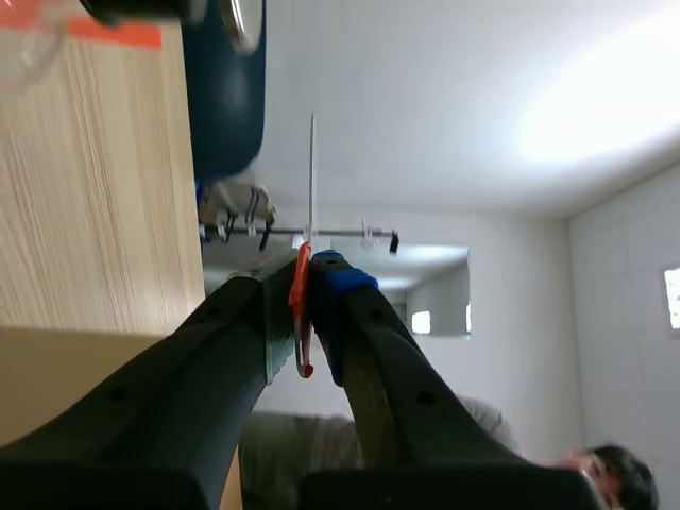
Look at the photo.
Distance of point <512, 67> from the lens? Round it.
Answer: 1.28 metres
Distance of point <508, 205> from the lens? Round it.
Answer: 2.40 metres
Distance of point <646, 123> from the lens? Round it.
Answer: 1.53 metres
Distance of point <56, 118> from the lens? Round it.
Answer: 0.26 metres
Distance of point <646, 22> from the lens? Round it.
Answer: 1.09 metres
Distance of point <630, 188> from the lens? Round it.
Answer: 2.06 metres
